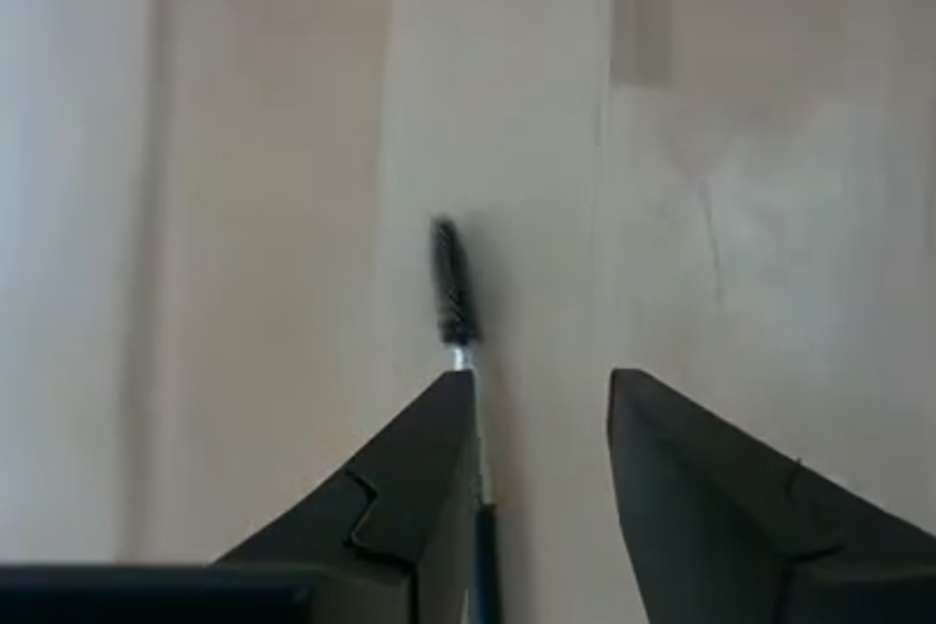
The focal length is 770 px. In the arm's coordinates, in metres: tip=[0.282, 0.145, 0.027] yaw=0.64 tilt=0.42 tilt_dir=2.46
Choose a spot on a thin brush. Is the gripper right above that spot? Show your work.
Thin brush: pixel (455, 287)
Where the gripper would land: (550, 374)
Gap right in the image ~ -0.018 m
Gap up in the image ~ 0.017 m
Image right, in the arm's axes = (cos(yaw), sin(yaw)) = (cos(0.64), sin(0.64)) = (0.802, 0.597)
Image up, in the arm's axes = (-sin(yaw), cos(yaw)) = (-0.597, 0.802)
Move = gap right * image right + gap up * image up = -0.018 * (0.802, 0.597) + 0.017 * (-0.597, 0.802) = (-0.025, 0.003) m
New position = tip + move = (0.282, 0.145) + (-0.025, 0.003) = (0.257, 0.148) m
Length of the move = sqrt((-0.025)**2 + 0.003**2) = 0.025 m
Lined up (within 0.02 m)? 0.025 >= 0.02, so no
